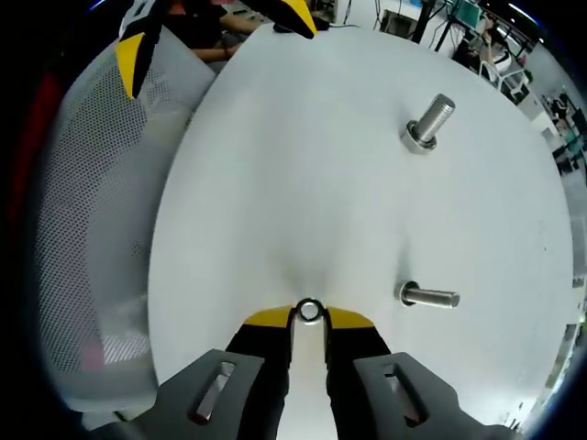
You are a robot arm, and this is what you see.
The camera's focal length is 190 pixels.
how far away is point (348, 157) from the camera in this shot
15.6 cm
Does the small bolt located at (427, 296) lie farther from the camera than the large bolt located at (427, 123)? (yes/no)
no
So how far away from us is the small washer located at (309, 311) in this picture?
11.9 cm
